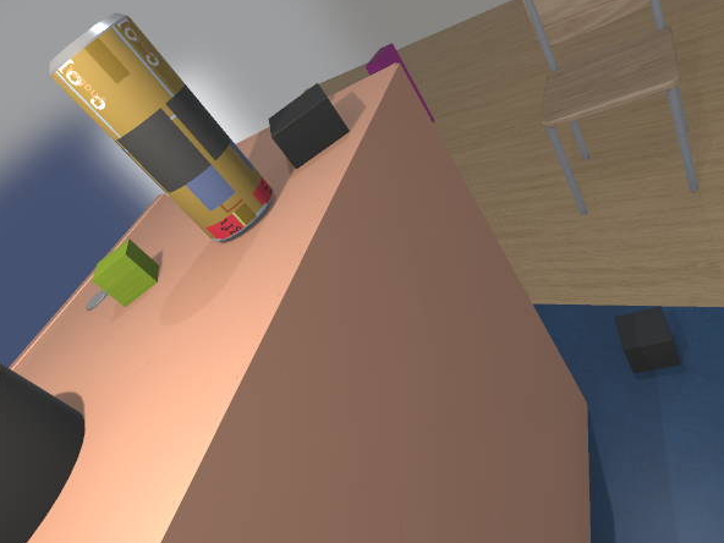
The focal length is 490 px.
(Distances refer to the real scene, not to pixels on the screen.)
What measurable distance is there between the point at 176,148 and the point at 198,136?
1.4cm

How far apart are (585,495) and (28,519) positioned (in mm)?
562

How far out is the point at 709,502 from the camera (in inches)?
20.45

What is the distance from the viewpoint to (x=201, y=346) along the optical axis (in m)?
0.244

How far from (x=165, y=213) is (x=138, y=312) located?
0.168m

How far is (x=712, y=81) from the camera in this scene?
6.934 feet

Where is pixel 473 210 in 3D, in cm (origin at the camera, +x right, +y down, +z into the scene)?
(10.5, -5.7, 45.9)

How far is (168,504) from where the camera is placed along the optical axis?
0.176 meters

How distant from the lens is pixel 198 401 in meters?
0.211

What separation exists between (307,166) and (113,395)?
0.184m

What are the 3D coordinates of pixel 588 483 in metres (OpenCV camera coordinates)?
(0.275, 0.257, 0.595)

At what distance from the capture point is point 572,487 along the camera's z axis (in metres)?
0.540

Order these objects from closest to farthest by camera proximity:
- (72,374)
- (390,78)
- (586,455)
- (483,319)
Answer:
1. (72,374)
2. (390,78)
3. (483,319)
4. (586,455)

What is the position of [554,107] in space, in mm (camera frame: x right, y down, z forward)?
(704, -602, 1781)

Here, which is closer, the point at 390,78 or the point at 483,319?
the point at 390,78

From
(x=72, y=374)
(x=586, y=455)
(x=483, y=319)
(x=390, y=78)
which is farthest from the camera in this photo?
(x=586, y=455)

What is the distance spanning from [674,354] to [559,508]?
270 millimetres

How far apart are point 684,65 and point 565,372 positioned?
7.832 feet

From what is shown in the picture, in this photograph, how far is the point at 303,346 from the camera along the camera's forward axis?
238 millimetres

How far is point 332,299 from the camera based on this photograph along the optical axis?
10.34 inches

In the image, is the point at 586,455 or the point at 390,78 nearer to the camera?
the point at 390,78

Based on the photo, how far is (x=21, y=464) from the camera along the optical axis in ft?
0.696
